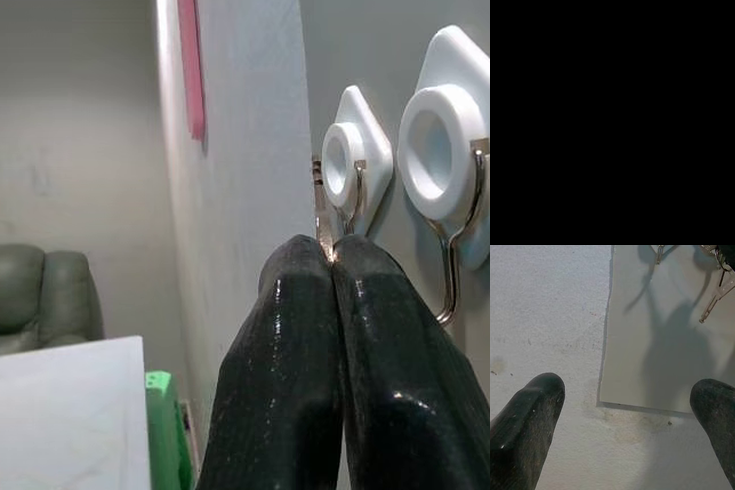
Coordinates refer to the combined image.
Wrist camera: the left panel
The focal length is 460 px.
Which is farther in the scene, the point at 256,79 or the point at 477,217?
the point at 256,79

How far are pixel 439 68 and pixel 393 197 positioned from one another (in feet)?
0.14

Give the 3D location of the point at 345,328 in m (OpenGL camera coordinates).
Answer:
(0.015, -0.012, -0.068)

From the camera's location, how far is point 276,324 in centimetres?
6.5

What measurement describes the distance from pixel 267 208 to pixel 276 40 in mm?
104

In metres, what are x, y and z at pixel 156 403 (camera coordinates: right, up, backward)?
(-0.166, -0.303, -0.913)

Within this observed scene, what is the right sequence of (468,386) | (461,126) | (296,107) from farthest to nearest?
(296,107) > (461,126) > (468,386)

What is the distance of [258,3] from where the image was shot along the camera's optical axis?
277mm

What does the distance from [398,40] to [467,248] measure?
2.43 inches

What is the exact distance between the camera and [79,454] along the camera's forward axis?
621 millimetres

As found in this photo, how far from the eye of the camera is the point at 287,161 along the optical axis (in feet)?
0.82

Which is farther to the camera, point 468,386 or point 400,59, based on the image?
point 400,59

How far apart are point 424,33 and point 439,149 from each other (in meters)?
0.03

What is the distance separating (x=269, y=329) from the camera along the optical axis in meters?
0.07

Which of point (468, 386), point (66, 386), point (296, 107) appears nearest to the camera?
point (468, 386)

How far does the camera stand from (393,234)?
0.457ft

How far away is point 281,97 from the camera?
24.8 cm

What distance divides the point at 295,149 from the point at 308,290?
172mm

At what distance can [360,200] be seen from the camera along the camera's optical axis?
0.15 m

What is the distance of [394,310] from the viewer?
0.07 meters

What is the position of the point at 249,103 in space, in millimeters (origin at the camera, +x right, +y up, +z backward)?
(3, 100, -327)

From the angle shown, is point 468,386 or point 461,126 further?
point 461,126

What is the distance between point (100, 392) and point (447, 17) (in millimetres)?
855
